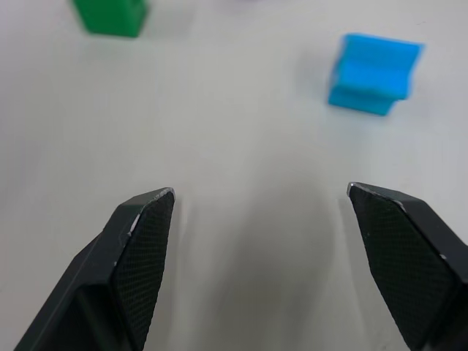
Give an estimate of the distance between the green block near x=110, y=15 and the blue block near x=374, y=73. [metres] 0.130
Tell me the width of the blue block near x=374, y=73 in the real world. [metres] 0.031
Need depth of the blue block near x=374, y=73 from the camera. [metres] 0.115
